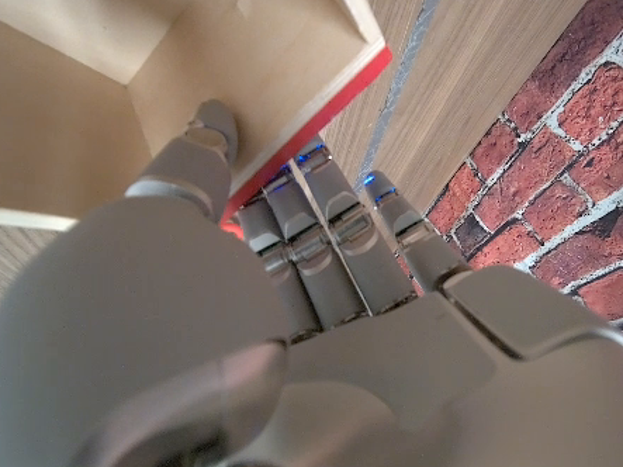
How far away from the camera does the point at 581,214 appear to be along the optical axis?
0.406 meters

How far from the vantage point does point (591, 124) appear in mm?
364

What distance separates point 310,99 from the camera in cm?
11.3

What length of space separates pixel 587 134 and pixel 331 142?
348mm

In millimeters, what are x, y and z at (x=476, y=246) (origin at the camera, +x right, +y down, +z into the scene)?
(327, 24, 584)

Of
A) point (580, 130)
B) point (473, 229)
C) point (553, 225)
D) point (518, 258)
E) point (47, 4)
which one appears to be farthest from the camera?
point (473, 229)

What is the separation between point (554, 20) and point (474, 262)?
15.37 inches

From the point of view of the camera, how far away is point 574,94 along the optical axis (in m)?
0.369

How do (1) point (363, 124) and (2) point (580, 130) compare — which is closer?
(1) point (363, 124)

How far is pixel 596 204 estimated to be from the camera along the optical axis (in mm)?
385

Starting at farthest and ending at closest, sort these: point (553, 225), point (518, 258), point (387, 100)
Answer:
point (518, 258) > point (553, 225) > point (387, 100)

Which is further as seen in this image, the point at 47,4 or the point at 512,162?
the point at 512,162

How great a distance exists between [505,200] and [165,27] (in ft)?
1.718

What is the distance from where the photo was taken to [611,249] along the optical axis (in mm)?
387

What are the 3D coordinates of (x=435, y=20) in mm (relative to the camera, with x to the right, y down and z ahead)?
(103, -162, 251)

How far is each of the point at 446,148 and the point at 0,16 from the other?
1.507 ft

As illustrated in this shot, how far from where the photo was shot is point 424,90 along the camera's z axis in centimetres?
32.1

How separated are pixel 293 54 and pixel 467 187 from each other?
0.531 meters

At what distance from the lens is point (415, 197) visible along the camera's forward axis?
567mm

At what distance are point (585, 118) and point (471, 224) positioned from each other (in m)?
0.244

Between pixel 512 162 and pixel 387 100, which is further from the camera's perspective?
pixel 512 162

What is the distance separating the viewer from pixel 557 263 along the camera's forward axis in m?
0.460

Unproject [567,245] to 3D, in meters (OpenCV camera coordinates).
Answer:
(0.397, 0.017, 0.436)
